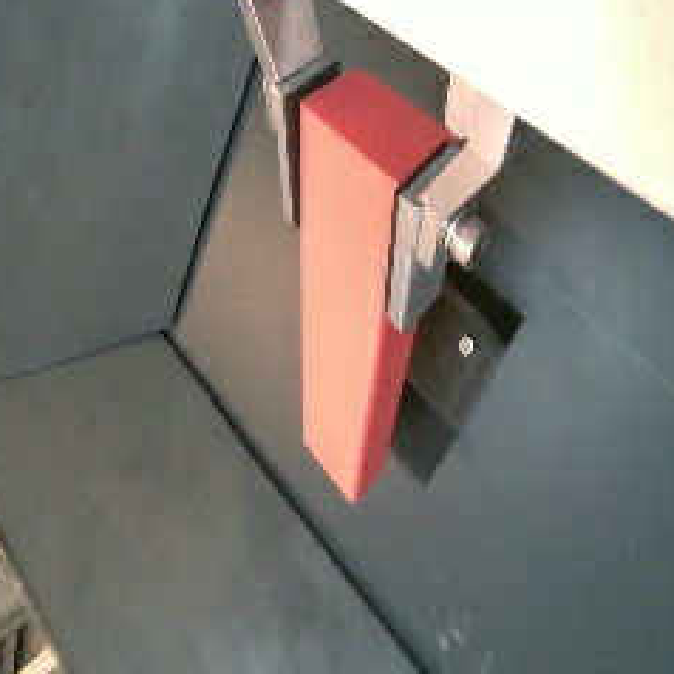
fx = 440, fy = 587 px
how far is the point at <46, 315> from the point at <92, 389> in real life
2.8 inches.
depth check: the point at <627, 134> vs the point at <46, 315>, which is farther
The point at <46, 315>.
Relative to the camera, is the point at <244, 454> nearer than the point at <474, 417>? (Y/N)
N.
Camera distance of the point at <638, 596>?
11.2 inches.
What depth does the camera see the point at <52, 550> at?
15.9 inches.
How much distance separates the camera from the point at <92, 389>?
18.0 inches.
